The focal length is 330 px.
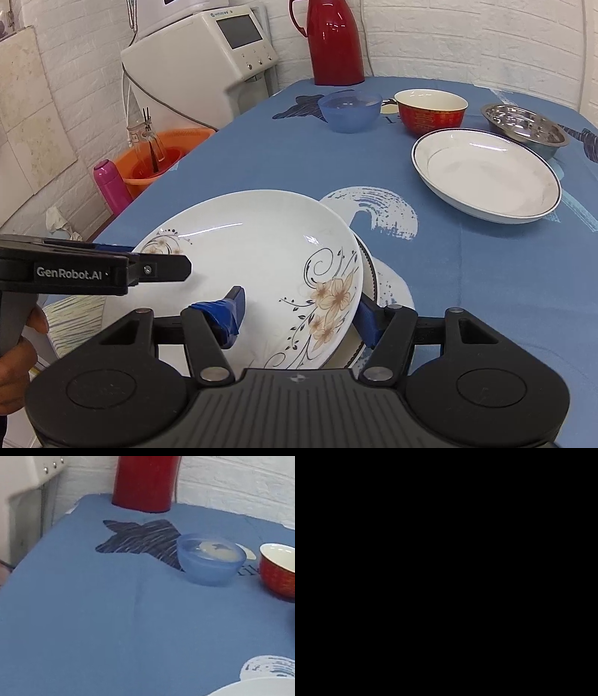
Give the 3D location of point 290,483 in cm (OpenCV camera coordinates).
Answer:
(36.4, -26.1, 80.4)

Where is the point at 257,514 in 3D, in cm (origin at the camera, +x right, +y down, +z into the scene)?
(28.4, -17.3, 84.9)

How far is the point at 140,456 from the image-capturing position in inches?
27.04

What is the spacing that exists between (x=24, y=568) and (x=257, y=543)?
17.79 inches

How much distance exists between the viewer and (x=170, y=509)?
30.53 inches

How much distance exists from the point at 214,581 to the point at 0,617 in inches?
11.12

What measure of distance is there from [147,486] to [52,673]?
1.705 ft

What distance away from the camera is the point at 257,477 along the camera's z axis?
804mm

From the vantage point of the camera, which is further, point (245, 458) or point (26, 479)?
point (245, 458)

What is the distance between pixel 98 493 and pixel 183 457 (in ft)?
0.753

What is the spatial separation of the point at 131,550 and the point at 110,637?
0.713ft

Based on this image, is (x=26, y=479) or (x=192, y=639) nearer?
(x=192, y=639)

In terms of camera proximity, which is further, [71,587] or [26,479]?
[26,479]

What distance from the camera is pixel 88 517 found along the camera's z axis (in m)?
0.655

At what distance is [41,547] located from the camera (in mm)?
507

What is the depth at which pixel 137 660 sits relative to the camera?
1.015ft

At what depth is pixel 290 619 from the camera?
0.413 meters

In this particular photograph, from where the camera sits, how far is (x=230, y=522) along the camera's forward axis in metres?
0.762

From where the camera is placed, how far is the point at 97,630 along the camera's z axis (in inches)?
13.49

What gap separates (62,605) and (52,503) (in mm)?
549

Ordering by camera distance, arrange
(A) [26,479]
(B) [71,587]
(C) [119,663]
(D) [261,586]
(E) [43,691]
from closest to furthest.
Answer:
1. (E) [43,691]
2. (C) [119,663]
3. (B) [71,587]
4. (D) [261,586]
5. (A) [26,479]

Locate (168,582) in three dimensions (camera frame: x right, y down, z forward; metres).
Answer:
(0.028, 0.009, 0.451)

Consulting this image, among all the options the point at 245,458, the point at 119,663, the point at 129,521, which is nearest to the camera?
the point at 119,663
